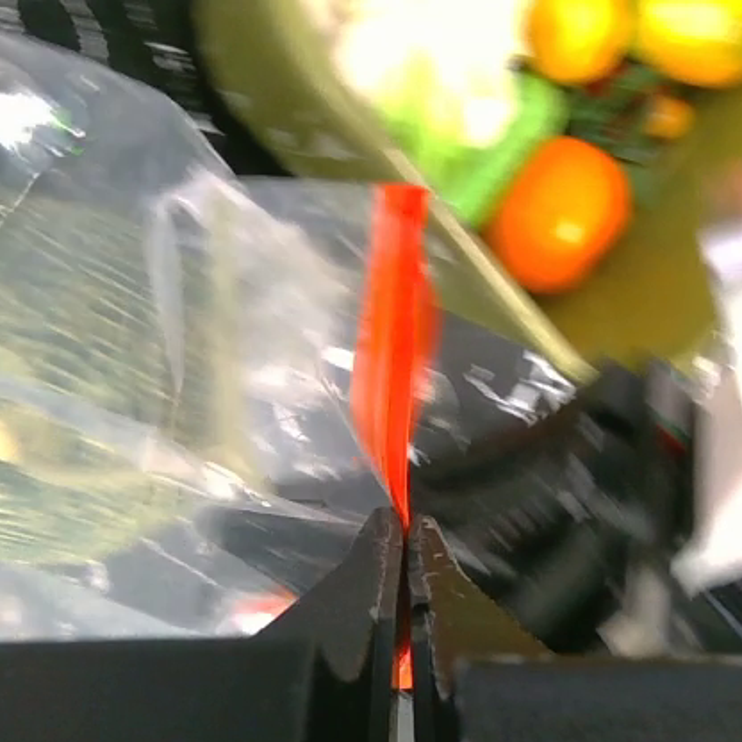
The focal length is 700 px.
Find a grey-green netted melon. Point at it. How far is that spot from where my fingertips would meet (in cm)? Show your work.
Where the fingertips would meet: pixel (407, 525), depth ≈ 14.9 cm
Grey-green netted melon: pixel (31, 302), depth ≈ 31.0 cm
Ahead = object depth − fingertip depth = 31.0 − 14.9 = 16.1 cm
Right of the fingertips ≈ -17.1 cm
Down from the fingertips ≈ -7.9 cm
Total distance = √(ahead² + right² + down²) = √(16.1² + (-17.1)² + (-7.9)²) = 24.8 cm
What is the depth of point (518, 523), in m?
0.148
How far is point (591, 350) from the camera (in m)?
0.348
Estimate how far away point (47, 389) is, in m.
0.314
